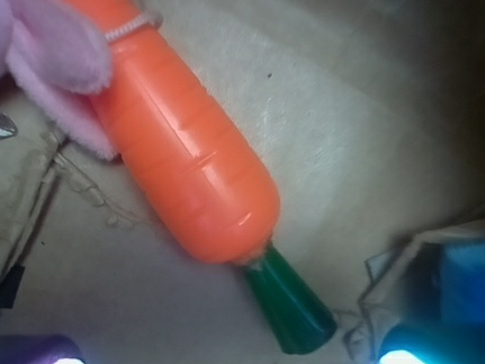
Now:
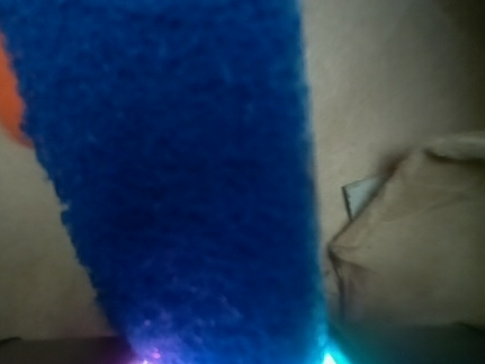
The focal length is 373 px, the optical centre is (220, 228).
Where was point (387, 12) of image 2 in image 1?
[390, 139]
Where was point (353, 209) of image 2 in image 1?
[374, 276]
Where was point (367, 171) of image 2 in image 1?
[381, 248]
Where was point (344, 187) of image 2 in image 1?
[366, 261]
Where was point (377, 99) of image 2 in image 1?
[385, 199]
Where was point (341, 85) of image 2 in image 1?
[360, 193]
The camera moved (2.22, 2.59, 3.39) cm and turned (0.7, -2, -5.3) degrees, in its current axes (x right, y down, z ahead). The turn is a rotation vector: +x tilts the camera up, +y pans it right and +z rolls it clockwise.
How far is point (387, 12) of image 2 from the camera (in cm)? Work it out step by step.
In image 1: (390, 139)
Lens distortion: too large to triangulate
Depth by eye ≈ 7.8 cm
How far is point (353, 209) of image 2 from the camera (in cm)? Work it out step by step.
In image 1: (374, 276)
Lens distortion: small
With the camera's turn undone = (374, 276) rotated by (-0.7, 2, 5.3) degrees = (384, 296)
Shift in y = 296 − 209 = 87 px
Pixels from centre = 296 − 228 = 68 px
Depth = (focal length × move down − pixels from centre × move ahead) ÷ shift = (373 × 2.59 − 68 × 3.39) ÷ 87 = (966.07 − 230.52) ÷ 87 = 735.55 ÷ 87 = 8.5 cm
